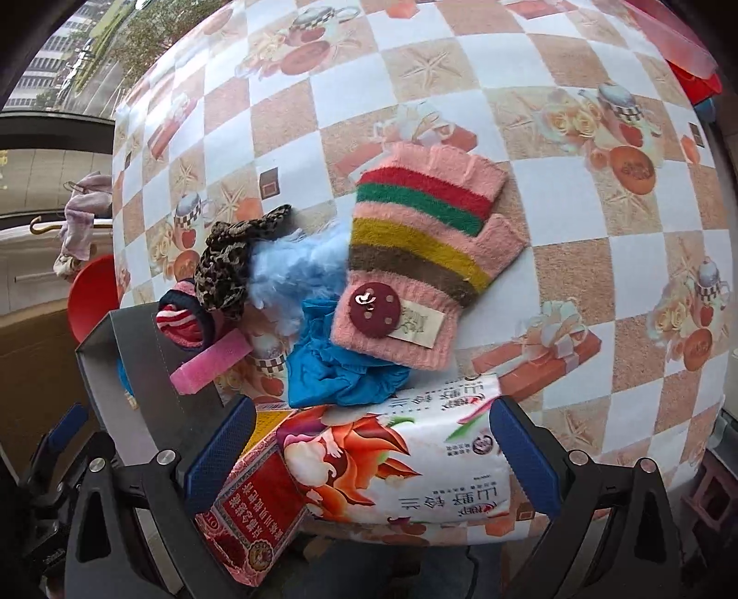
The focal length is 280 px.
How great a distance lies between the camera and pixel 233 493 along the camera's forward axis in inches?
5.12

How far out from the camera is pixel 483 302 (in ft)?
0.608

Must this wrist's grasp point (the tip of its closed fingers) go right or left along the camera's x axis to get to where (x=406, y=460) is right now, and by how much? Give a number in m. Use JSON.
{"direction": "right", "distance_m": 0.019}

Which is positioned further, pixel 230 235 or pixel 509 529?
pixel 509 529

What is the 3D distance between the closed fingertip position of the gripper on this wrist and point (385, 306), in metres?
0.046

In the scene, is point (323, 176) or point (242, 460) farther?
point (323, 176)

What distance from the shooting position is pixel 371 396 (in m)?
0.183

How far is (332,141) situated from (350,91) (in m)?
0.050

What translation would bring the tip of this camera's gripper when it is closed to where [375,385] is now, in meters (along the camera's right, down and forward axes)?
(0.001, 0.010, 0.054)

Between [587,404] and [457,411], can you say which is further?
[587,404]

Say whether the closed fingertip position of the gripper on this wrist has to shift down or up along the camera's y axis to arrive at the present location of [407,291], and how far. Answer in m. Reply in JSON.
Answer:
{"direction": "up", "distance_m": 0.049}

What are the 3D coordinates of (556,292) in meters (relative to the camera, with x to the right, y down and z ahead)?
(0.129, -0.016, 0.169)

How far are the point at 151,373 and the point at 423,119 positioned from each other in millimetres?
311

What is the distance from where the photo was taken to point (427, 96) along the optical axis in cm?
16.4

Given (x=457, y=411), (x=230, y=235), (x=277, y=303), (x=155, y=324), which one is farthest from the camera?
(x=155, y=324)

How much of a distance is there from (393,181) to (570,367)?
0.183 meters

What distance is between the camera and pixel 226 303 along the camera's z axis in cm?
18.1

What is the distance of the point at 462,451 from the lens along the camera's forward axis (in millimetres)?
142

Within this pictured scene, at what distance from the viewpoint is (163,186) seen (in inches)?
9.72

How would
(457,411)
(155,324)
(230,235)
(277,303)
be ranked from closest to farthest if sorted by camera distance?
(457,411) → (230,235) → (277,303) → (155,324)

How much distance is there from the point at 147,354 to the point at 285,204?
18.5 cm

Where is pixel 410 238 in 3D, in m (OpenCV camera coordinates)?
(0.022, -0.043, 0.155)

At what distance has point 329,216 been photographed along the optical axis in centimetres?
20.4

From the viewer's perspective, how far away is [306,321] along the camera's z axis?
191mm

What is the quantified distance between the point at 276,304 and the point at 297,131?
5.75 inches

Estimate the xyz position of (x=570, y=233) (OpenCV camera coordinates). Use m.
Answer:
(0.139, -0.057, 0.158)
